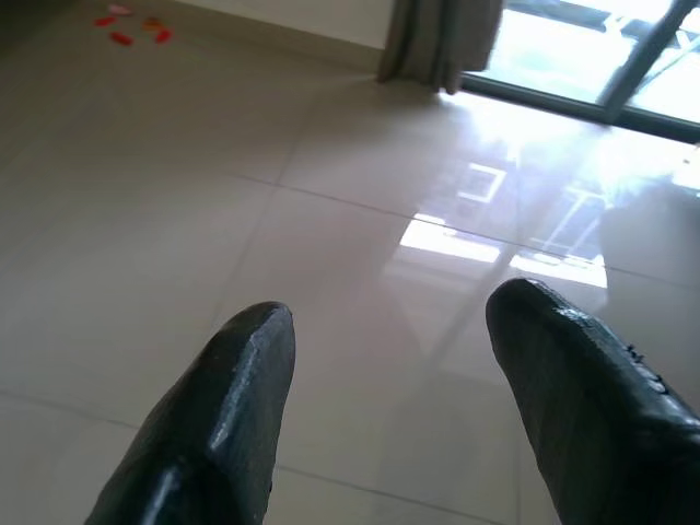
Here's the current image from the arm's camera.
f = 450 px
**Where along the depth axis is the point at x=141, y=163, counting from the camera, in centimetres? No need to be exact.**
102 cm

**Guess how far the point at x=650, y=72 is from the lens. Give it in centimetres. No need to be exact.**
123 cm

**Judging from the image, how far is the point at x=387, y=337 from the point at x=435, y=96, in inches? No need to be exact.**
31 in

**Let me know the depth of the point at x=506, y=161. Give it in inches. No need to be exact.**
47 in

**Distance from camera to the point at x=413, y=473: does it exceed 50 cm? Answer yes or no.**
yes

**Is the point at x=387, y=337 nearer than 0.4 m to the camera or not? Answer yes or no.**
no

